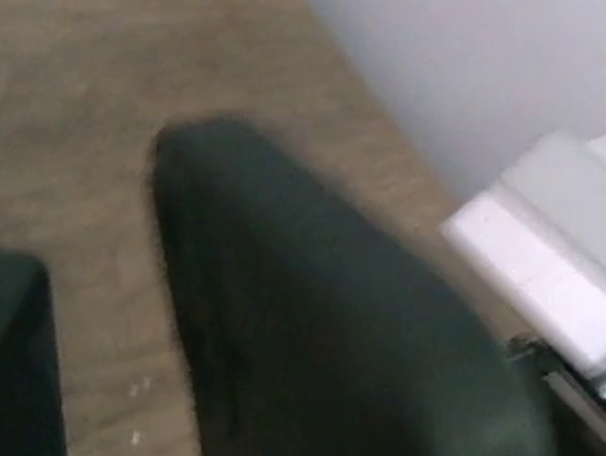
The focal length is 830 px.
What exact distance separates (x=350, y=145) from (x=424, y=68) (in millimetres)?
144

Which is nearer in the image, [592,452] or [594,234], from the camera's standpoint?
[594,234]

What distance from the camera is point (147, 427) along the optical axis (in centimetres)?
40.1

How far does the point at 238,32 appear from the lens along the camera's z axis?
646mm

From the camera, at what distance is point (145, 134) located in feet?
1.72

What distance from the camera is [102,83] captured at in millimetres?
531

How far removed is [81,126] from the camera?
0.50 metres

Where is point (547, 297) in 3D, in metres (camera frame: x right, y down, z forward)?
(0.032, 0.009, 0.104)

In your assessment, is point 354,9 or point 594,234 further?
point 354,9

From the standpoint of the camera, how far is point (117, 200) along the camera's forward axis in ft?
1.57

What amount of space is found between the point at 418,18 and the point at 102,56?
303mm

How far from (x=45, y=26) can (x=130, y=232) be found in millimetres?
155

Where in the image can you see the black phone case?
(352, 450)

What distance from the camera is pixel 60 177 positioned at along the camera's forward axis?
46.8 cm

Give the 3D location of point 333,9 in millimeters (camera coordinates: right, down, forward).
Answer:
(30, -206, 793)

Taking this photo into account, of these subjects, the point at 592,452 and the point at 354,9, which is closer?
the point at 592,452

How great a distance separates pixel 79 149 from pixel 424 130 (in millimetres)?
350

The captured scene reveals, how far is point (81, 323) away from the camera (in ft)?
1.37
